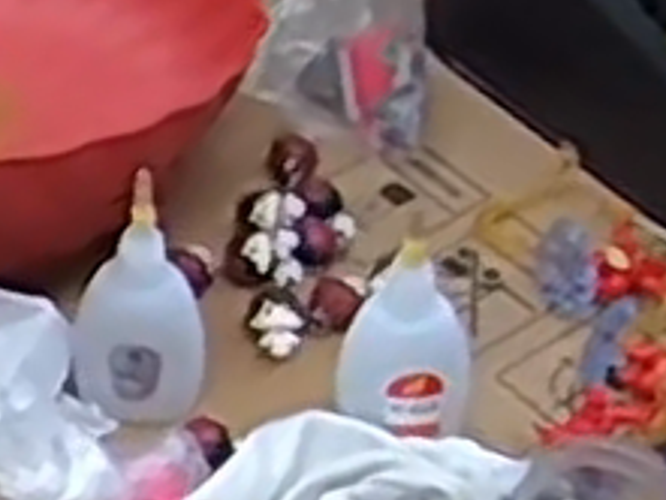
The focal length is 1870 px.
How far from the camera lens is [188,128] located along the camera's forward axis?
66.1 cm

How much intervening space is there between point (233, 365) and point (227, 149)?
13.1 centimetres

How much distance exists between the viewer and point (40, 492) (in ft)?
1.957

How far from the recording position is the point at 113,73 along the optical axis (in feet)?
2.553

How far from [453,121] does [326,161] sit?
0.062 metres

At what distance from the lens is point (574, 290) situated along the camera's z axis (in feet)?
2.401

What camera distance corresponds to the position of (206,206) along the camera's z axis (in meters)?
0.798

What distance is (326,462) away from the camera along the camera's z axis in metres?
0.639

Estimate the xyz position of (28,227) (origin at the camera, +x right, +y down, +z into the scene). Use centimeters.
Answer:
(-10.6, -0.8, 64.4)

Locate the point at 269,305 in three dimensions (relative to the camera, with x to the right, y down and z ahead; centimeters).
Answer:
(-2.4, 2.1, 70.6)

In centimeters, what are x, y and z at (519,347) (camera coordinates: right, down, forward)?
(7.0, 3.7, 72.1)

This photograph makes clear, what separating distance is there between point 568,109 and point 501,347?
12.9cm

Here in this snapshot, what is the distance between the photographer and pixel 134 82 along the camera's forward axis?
2.529 ft

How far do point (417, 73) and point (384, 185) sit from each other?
50 mm

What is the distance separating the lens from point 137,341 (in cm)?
65.3

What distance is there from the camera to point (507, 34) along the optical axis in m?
0.813
